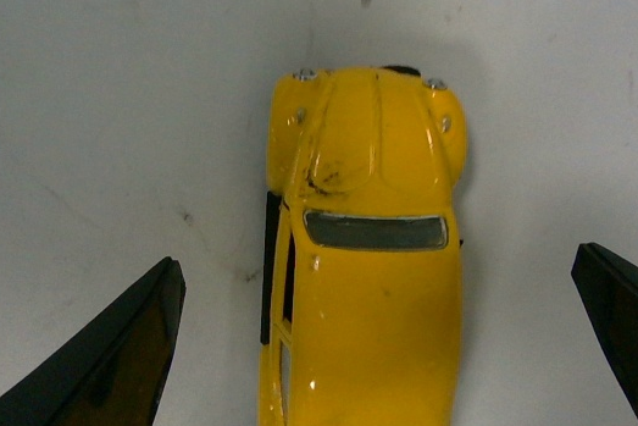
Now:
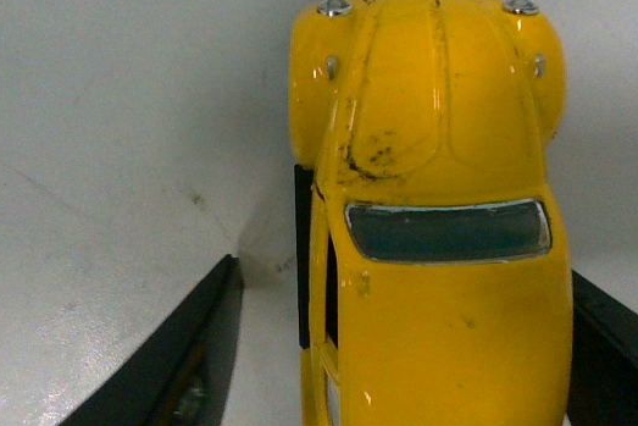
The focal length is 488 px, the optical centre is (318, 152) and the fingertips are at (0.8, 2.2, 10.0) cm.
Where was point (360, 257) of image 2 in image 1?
[312, 244]
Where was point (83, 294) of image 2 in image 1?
[81, 293]
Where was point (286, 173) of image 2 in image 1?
[259, 200]
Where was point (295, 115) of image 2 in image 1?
[272, 152]
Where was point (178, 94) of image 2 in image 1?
[181, 134]
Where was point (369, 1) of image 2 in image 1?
[329, 73]
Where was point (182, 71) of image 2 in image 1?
[185, 117]
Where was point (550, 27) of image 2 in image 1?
[455, 99]
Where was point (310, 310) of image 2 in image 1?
[272, 301]
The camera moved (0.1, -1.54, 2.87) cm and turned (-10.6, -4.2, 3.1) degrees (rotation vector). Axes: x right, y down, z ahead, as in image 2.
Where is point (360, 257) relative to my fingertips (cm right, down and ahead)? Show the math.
Match in image 1: (312, 244)
Lens distortion: small
Without the rotation = (312, 244) rotated by (10.6, 4.2, -3.1) degrees = (350, 152)
Parallax in y = 152 - 257 = -105 px
Pixels from centre = 152 - 152 = 0 px
Depth = (focal length * move down - pixels from centre * move ahead) / parallax = (488 * (-1.54) - 0 * 2.87) / (-105) = (-751.52 - 0) / (-105) = -751.52 / (-105) = 7.2 cm
Right of the camera = (x - centre x) * depth / focal length = (360 - 318) * 7.2 / 488 = 0.6 cm
Down from the camera = (y - centre y) * depth / focal length = (257 - 152) * 7.2 / 488 = 1.5 cm
Offset = (right, down, depth) - fingertips = (0.6, 1.5, 7.2) - (0.8, 2.2, 10.0) = (-0.2, -0.7, -2.8) cm
Between the fingers? no
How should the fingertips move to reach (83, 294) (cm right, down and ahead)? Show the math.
Match in image 1: (81, 293)
Lens distortion: small
Without the rotation = (81, 293) rotated by (10.6, 4.2, -3.1) degrees = (136, 207)
Parallax in y = 207 - 294 = -87 px
Pixels from centre = 207 - 152 = 55 px
Depth = (focal length * move down - pixels from centre * move ahead) / parallax = (488 * (-1.54) - 55 * 2.87) / (-87) = (-751.52 - 157.85) / (-87) = -909.37 / (-87) = 10.5 cm
Right of the camera = (x - centre x) * depth / focal length = (83 - 318) * 10.5 / 488 = -5.1 cm
Down from the camera = (y - centre y) * depth / focal length = (294 - 152) * 10.5 / 488 = 3.1 cm
Offset = (right, down, depth) - fingertips = (-5.1, 3.1, 10.5) - (0.8, 2.2, 10.0) = (-5.9, 0.9, 0.5) cm
Between the fingers? no
